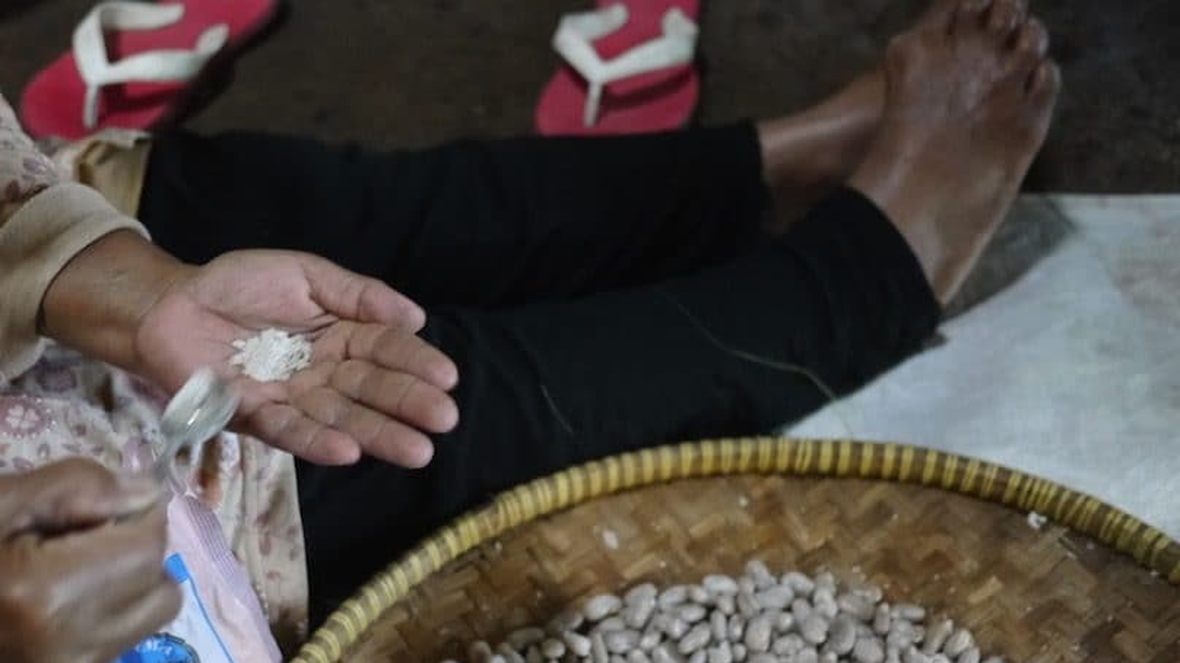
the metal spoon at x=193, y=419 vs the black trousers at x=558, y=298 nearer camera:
the metal spoon
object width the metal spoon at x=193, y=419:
0.03m
